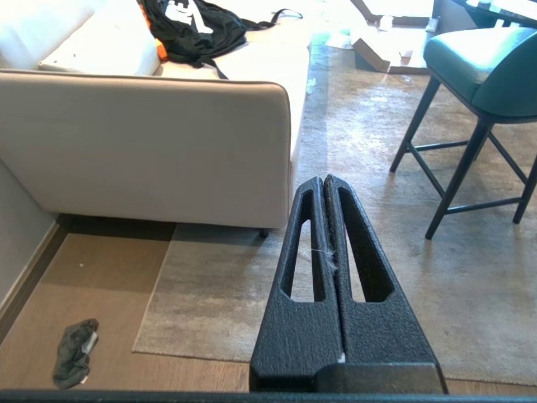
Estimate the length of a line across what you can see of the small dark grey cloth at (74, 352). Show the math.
Real size ≈ 9.8 cm
Endpoints: (57, 349), (89, 356)
Size in pixels = √((89 - 57)² + (356 - 349)²) = 33 px
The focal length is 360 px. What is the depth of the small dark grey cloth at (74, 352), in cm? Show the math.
Distance from the camera = focal length · real size / size in pixels = 360 · 9.8 / 33 = 106.9 cm
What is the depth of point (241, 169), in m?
0.996
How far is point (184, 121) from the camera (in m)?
0.884
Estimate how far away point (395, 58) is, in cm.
212.8
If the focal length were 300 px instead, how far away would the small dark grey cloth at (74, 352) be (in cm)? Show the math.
Distance from the camera = focal length · real size / size in pixels = 300 · 9.8 / 33 = 89.1 cm
